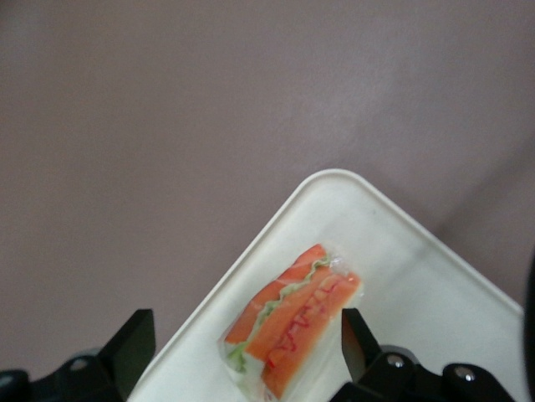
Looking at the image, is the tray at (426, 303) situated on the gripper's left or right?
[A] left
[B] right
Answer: [B] right
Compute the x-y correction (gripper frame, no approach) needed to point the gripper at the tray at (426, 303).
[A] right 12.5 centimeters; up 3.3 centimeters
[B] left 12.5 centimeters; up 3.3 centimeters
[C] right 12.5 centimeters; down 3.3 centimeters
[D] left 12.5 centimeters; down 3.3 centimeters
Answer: [C] right 12.5 centimeters; down 3.3 centimeters
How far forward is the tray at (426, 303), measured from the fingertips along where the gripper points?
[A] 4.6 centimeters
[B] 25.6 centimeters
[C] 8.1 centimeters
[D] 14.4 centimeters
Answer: [C] 8.1 centimeters
